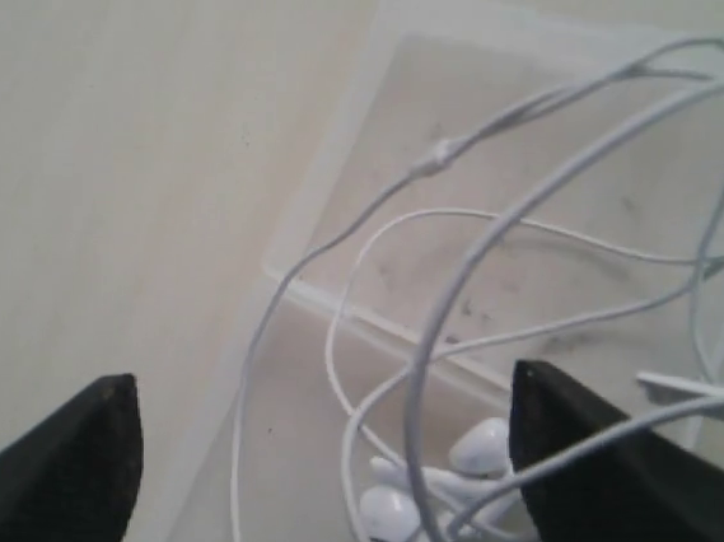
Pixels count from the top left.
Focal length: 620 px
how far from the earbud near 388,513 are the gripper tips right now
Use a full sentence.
The gap from the gripper tips to the earbud near 388,513 is around 5.9 centimetres.
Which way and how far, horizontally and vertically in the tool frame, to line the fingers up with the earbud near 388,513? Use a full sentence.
The alignment correction needed for the earbud near 388,513 in the gripper's own frame is 1.8 centimetres to the right and 5.0 centimetres down.
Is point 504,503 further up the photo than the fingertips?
No.
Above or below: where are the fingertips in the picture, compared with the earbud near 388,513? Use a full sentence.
The fingertips appear above the earbud near 388,513 in the picture.
